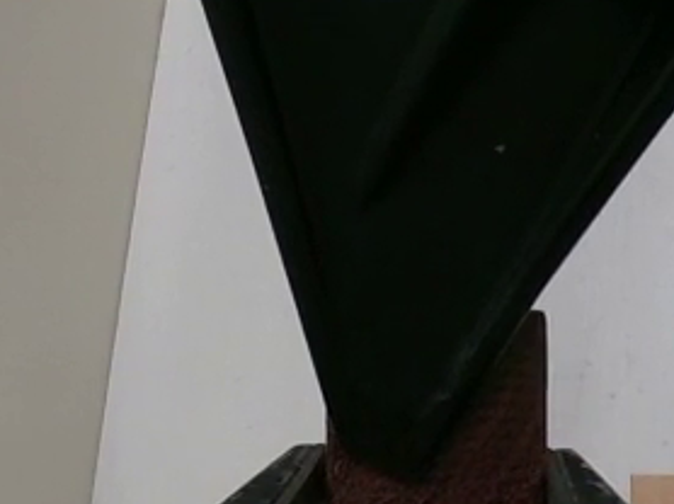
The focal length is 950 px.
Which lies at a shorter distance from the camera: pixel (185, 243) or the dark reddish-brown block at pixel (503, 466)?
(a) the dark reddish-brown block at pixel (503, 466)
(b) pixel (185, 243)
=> a
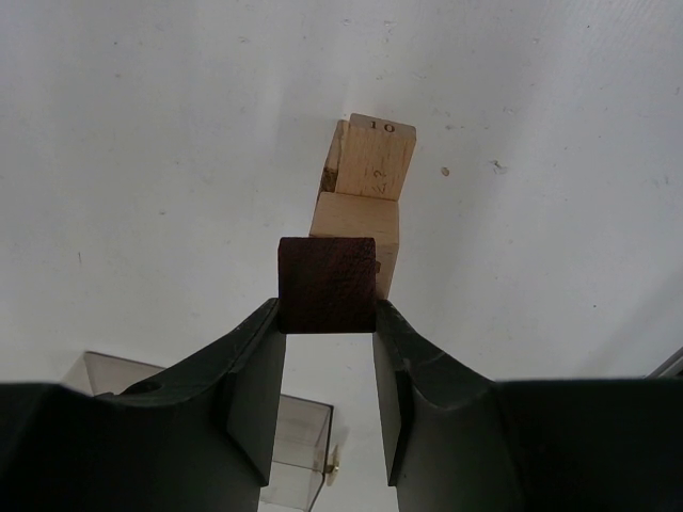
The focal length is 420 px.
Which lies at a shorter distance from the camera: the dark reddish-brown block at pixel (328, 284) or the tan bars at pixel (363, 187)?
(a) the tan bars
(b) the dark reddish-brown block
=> b
